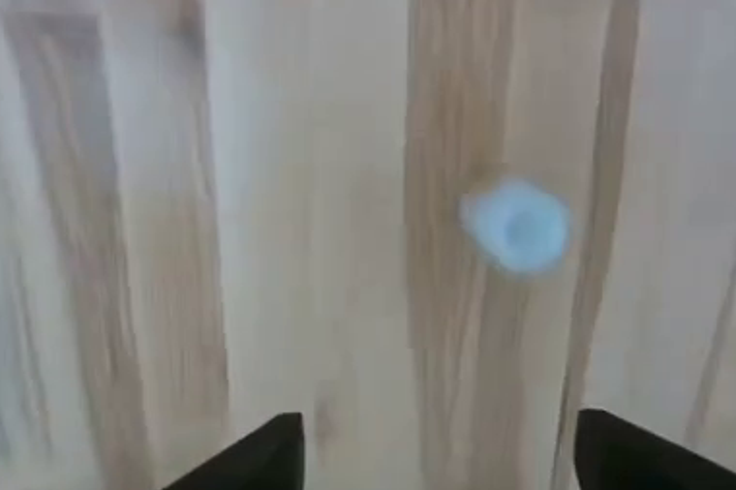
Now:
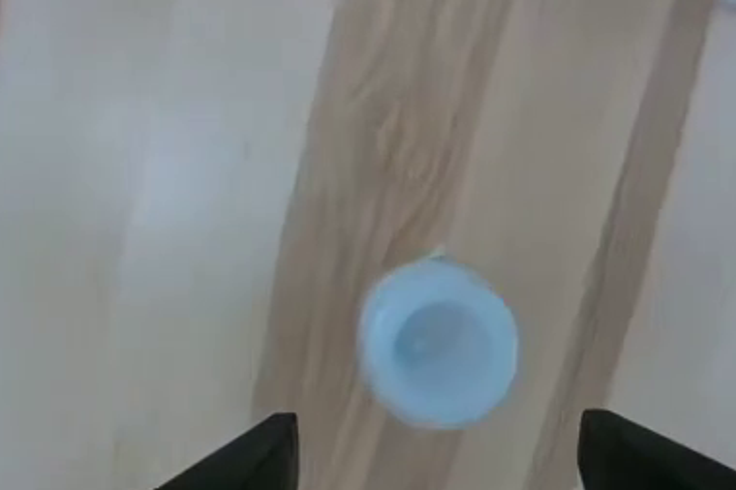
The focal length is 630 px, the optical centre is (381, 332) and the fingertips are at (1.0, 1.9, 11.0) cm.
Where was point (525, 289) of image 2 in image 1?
[556, 180]
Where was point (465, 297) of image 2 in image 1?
[533, 207]
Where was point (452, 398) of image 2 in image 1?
[536, 258]
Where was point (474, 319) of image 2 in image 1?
[540, 216]
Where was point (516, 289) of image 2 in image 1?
[550, 182]
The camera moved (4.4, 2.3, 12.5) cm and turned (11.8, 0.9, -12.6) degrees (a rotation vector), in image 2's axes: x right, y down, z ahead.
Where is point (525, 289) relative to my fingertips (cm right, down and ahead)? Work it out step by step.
Match in image 1: (556, 180)
Lens distortion: small
With the camera's turn undone = (556, 180) rotated by (-11.8, -0.9, 12.6) degrees = (556, 351)
Parallax in y = 351 - 289 = 62 px
Pixels from centre = 351 - 332 = 19 px
Depth = (focal length * move down - pixels from centre * move ahead) / parallax = (630 * 2.3 - 19 * 12.5) / 62 = (1449 - 237.5) / 62 = 1211.5 / 62 = 19.5 cm
Right of the camera = (x - centre x) * depth / focal length = (525 - 381) * 19.5 / 630 = 4.5 cm
Down from the camera = (y - centre y) * depth / focal length = (289 - 332) * 19.5 / 630 = -1.3 cm
From the fingertips = (right, down, depth) - fingertips = (4.5, -1.3, 19.5) - (1.0, 1.9, 11.0) = (3.5, -3.2, 8.5) cm
Between the fingers? no
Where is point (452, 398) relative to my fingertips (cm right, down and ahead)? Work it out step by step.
Match in image 1: (536, 258)
Lens distortion: small
With the camera's turn undone = (536, 258) rotated by (-11.8, -0.9, 12.6) degrees = (524, 422)
Parallax in x = 524 - 452 = 72 px
Pixels from centre = 524 - 381 = 143 px
Depth = (focal length * move right - pixels from centre * move ahead) / parallax = (630 * 4.4 - 143 * 12.5) / 72 = (2772 - 1787.5) / 72 = 984.5 / 72 = 13.7 cm
Right of the camera = (x - centre x) * depth / focal length = (452 - 381) * 13.7 / 630 = 1.5 cm
Down from the camera = (y - centre y) * depth / focal length = (398 - 332) * 13.7 / 630 = 1.4 cm
From the fingertips = (right, down, depth) - fingertips = (1.5, 1.4, 13.7) - (1.0, 1.9, 11.0) = (0.5, -0.5, 2.7) cm
Between the fingers? no
